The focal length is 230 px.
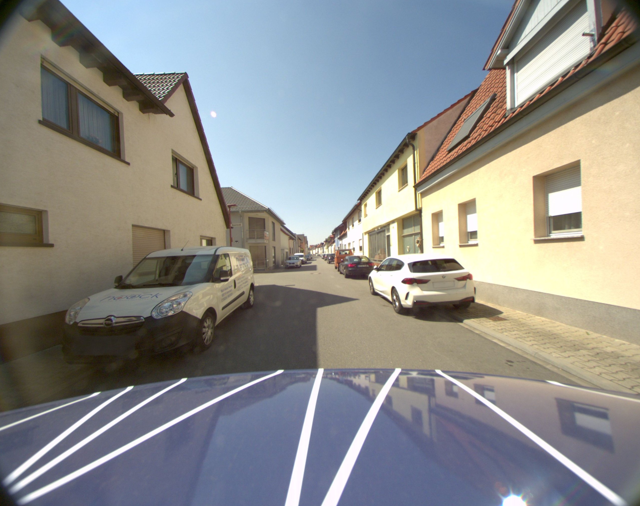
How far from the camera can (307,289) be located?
10495 millimetres

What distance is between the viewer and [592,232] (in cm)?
361

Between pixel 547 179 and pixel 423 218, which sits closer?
pixel 547 179

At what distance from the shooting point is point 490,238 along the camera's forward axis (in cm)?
577

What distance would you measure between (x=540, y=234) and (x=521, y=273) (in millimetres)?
902

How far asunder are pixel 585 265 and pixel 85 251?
9411mm

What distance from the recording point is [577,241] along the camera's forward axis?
4.13 m

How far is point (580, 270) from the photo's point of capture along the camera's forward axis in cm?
381

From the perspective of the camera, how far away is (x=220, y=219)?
1174 centimetres

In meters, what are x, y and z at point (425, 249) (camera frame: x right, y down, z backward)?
(4.33, -0.13, -9.33)

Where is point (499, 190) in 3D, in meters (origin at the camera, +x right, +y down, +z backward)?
(4.31, -1.50, -5.45)

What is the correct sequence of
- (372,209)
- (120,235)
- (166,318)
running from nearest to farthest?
(166,318) < (120,235) < (372,209)

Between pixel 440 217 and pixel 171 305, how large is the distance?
8870mm

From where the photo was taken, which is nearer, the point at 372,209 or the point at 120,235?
the point at 120,235

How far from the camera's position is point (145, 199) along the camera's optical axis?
21.7 ft

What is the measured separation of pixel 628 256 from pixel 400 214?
29.5 feet

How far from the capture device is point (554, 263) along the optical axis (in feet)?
13.9

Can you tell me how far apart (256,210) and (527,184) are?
19909 millimetres

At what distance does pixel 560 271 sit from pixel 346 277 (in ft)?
32.9

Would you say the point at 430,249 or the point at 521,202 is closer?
the point at 521,202

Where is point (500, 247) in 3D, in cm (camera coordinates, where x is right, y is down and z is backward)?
(435, -12, -548)

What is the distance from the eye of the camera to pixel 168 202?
7.66 m

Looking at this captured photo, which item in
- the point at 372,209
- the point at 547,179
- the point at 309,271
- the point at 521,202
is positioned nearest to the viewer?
the point at 547,179
